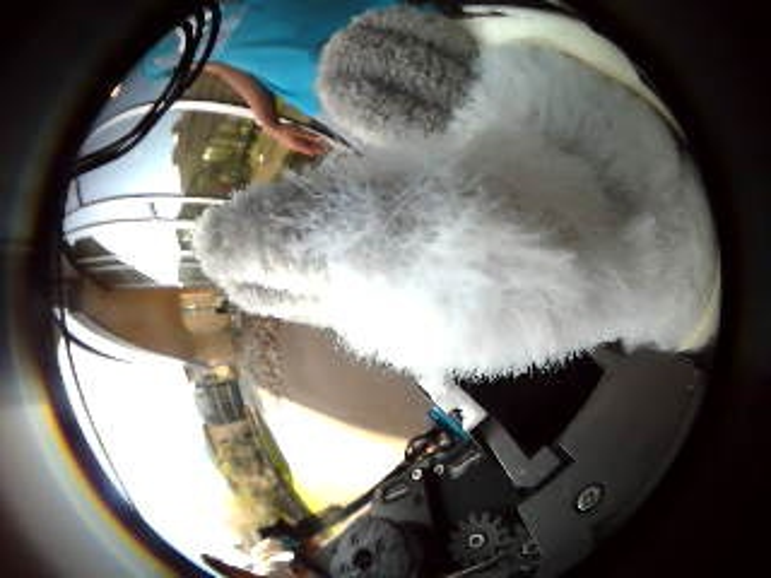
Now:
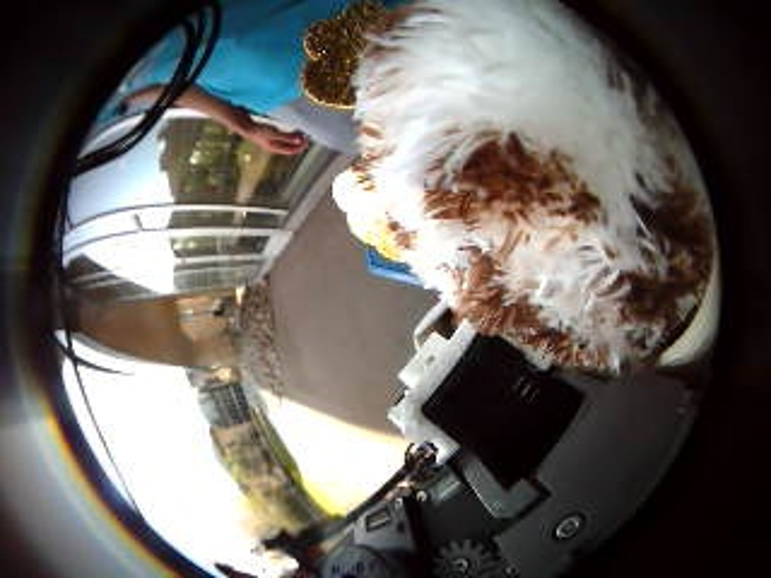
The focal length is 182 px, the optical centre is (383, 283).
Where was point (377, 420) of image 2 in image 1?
[377, 421]
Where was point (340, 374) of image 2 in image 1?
[343, 374]
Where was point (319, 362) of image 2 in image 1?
[321, 362]
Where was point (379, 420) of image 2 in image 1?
[380, 421]
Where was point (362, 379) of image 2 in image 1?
[364, 379]
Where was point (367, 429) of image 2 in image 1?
[366, 430]
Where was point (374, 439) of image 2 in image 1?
[373, 440]
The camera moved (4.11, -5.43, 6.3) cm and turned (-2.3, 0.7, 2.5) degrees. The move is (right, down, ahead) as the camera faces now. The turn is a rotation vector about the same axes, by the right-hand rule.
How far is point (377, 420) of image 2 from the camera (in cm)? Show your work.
In image 1: (377, 421)
Lens distortion: too large to triangulate
Depth by eye ≈ 167.5 cm
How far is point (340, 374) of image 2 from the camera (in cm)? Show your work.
In image 1: (343, 374)
Lens distortion: small
With the camera's turn undone = (343, 374) rotated by (2.3, -0.7, -2.5) degrees = (345, 367)
Parallax in y = 367 − 374 = -7 px, too small to triangulate
Depth by eye ≈ 202.1 cm
